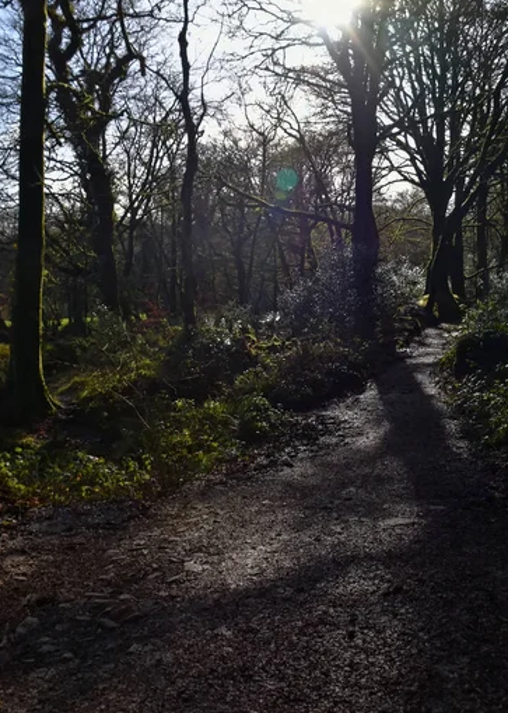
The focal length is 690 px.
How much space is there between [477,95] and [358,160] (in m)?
4.46

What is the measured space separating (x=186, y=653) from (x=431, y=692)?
128cm

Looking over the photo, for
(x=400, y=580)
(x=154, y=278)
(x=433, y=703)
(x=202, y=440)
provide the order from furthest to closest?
(x=154, y=278)
(x=202, y=440)
(x=400, y=580)
(x=433, y=703)

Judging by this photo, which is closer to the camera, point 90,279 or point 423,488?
point 423,488

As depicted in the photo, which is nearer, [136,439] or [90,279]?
[136,439]

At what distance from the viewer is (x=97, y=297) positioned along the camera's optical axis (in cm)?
2602

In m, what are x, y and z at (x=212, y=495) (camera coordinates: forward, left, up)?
(7.19, 0.44, -1.44)

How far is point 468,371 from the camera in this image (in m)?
11.1

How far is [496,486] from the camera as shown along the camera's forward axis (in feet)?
20.0

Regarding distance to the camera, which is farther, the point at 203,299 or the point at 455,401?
the point at 203,299

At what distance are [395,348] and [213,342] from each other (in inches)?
166

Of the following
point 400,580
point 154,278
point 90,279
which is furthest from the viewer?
point 154,278

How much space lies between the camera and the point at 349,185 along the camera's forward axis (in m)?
36.1

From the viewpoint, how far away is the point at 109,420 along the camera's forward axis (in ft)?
36.4

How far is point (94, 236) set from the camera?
2340 cm

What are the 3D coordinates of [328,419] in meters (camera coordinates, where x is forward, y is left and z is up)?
(10.31, -1.11, -0.94)

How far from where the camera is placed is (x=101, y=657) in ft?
12.0

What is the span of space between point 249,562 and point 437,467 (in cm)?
287

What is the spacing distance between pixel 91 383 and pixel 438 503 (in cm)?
906

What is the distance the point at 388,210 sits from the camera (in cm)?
3467

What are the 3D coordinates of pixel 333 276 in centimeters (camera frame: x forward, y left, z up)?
(1813, -211, 211)

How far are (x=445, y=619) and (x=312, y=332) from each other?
12901 mm

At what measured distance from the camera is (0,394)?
11.6m
